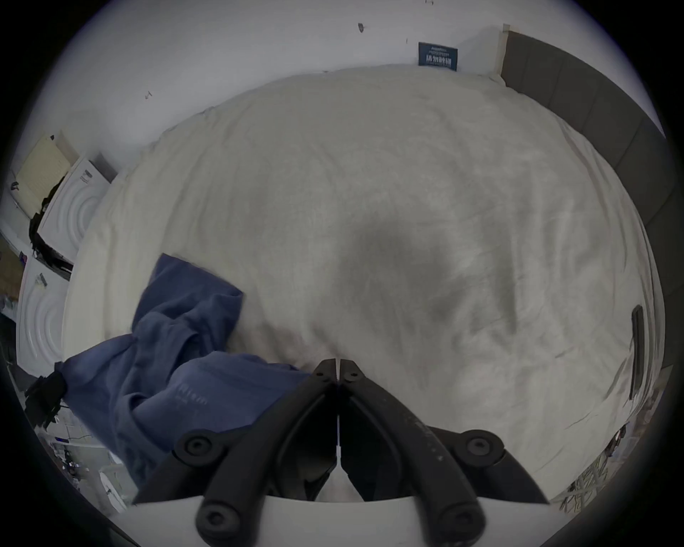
> Estimate depth: point (502, 153). [cm]
19.0 centimetres, roughly.
> I'd like to know the distance between point (502, 153) and point (428, 349). [cm]
Approximately 28.3 centimetres.
> How far is point (345, 214) from where the picture was taken (cm)?
17.9 centimetres, roughly.
